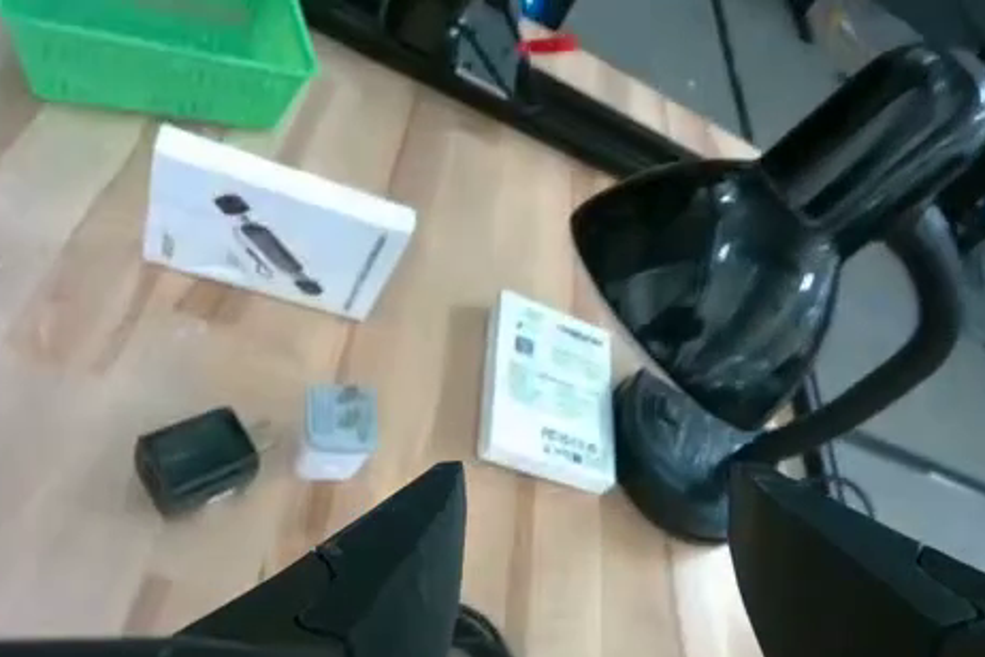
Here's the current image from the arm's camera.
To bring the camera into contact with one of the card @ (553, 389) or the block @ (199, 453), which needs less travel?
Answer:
the block
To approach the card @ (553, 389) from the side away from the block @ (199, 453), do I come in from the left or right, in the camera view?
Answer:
right
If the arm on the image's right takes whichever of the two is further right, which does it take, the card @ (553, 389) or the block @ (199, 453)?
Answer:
the card
